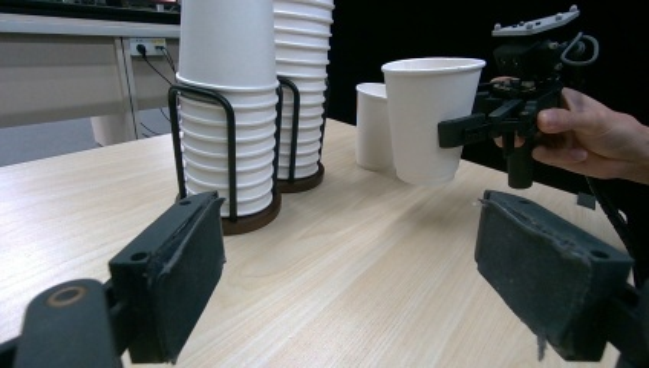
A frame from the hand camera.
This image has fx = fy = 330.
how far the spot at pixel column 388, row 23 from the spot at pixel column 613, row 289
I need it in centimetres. 75.0
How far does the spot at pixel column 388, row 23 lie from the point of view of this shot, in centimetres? 71.3
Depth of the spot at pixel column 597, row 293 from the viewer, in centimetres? 6.3
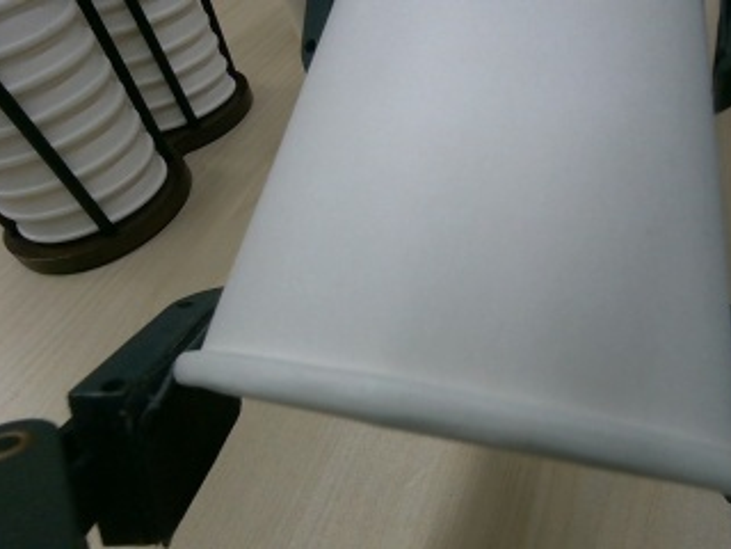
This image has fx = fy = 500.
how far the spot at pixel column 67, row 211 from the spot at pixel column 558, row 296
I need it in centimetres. 27.0
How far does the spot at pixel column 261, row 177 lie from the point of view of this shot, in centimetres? 30.1
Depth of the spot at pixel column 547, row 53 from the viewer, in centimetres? 6.0
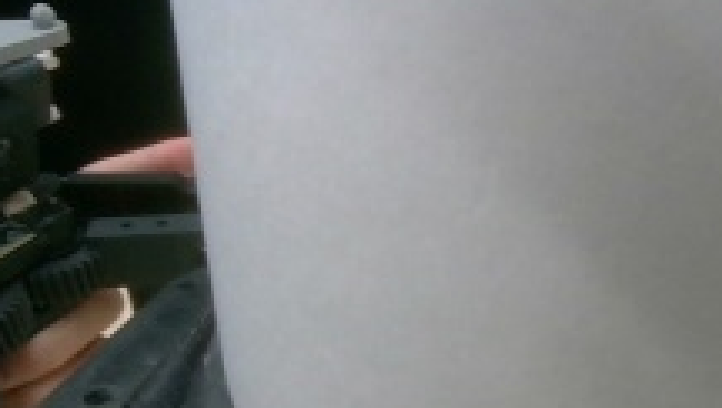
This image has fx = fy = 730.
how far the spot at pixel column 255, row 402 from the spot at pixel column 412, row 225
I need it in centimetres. 2.7
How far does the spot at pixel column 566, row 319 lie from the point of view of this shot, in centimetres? 4.8
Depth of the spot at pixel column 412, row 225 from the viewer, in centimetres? 4.9
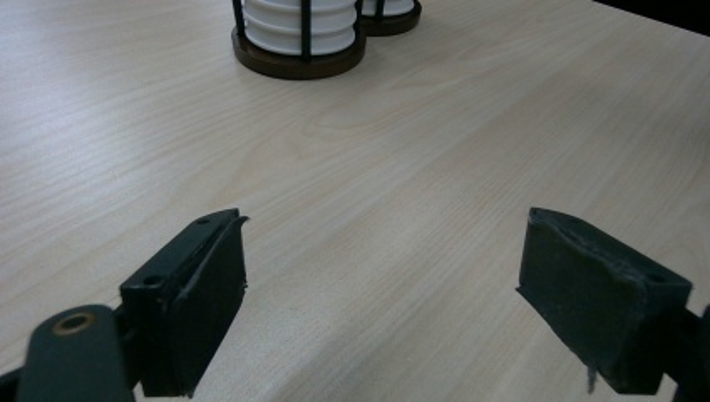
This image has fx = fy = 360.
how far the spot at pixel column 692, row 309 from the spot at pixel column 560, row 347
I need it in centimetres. 7.1
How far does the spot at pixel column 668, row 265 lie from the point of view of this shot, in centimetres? 17.8
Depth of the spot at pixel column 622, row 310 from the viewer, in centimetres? 6.7
